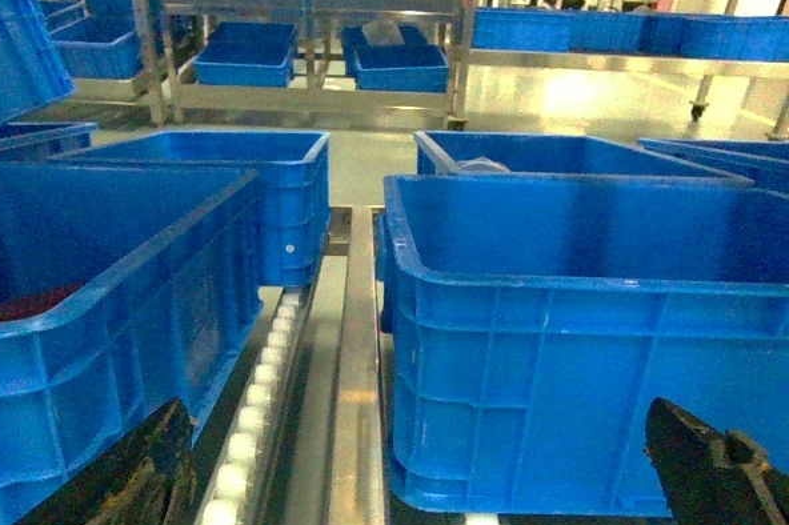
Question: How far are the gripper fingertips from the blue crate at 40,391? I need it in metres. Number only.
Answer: 0.198

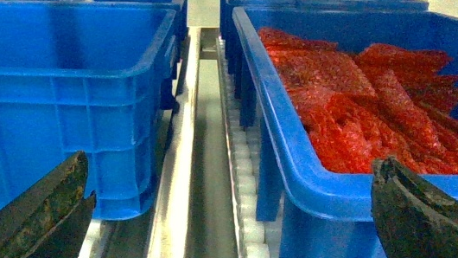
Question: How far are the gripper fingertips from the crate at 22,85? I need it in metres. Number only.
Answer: 0.251

